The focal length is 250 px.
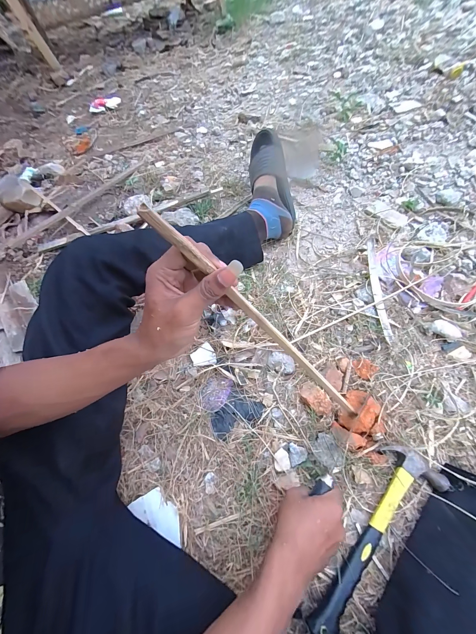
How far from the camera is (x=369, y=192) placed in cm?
73.6

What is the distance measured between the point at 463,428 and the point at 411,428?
0.089 m

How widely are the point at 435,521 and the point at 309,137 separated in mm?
1076

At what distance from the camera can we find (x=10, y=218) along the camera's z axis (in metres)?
0.818

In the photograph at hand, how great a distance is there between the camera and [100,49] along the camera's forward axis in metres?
1.640

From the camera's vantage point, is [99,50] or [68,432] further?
[99,50]

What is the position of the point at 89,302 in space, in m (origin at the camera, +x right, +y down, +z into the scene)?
(-0.239, -0.024, 0.398)

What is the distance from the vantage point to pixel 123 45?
5.319ft

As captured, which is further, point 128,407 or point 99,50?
point 99,50

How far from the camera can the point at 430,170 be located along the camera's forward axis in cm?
73.1

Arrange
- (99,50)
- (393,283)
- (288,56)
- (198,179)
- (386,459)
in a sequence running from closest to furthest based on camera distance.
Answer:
(386,459) → (393,283) → (198,179) → (288,56) → (99,50)

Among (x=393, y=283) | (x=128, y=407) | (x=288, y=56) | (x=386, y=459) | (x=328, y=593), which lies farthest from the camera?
(x=288, y=56)

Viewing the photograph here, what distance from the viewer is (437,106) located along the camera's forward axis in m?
0.857

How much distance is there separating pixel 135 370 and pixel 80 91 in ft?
6.309

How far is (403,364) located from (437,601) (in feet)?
1.070

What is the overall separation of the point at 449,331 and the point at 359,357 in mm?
189

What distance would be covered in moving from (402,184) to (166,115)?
3.342 ft

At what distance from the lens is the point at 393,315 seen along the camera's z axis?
53.5 centimetres

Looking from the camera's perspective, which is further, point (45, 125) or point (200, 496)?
point (45, 125)

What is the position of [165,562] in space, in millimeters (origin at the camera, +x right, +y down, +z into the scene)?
(-89, 303, 304)

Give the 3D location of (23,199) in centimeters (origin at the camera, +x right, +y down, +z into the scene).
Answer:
(-66.9, -36.8, 77.2)

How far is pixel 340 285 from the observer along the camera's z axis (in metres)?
0.579

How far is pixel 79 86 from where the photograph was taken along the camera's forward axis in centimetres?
140.6
